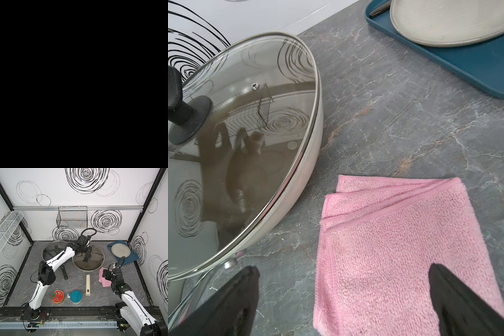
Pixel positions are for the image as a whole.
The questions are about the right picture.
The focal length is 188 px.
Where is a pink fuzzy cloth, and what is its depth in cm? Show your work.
Location: (386, 247)
Endpoints: (317, 255), (488, 255)
Span in pixels = 488 - 317 = 171 px
Real span ≈ 16.0 cm
Distance = focal length × real span / span in pixels = 188 × 16.0 / 171 = 17.6 cm
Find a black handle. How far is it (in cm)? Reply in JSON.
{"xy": [171, 90], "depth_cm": 19.4}
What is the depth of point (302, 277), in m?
0.214
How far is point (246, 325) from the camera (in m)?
0.085
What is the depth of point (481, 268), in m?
0.151
